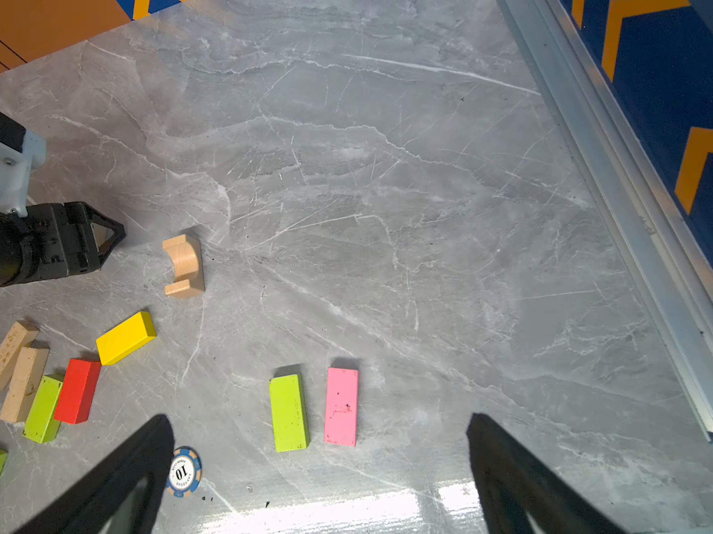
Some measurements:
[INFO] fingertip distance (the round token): 28.2cm
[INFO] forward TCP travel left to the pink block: 13.5cm
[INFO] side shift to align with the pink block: right 2.4cm
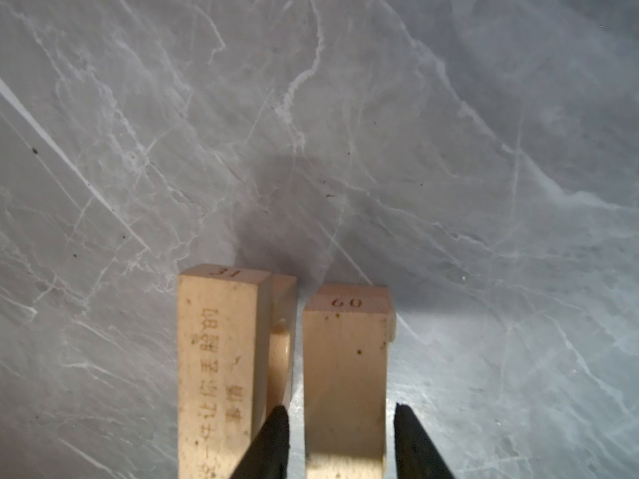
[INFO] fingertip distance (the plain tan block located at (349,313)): 3.7cm
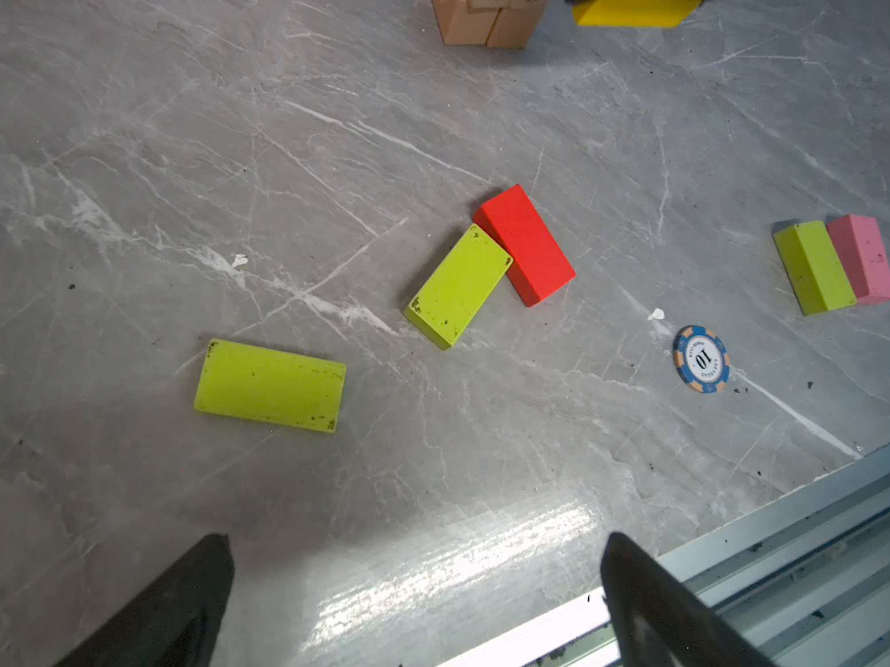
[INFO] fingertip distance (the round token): 23.8cm
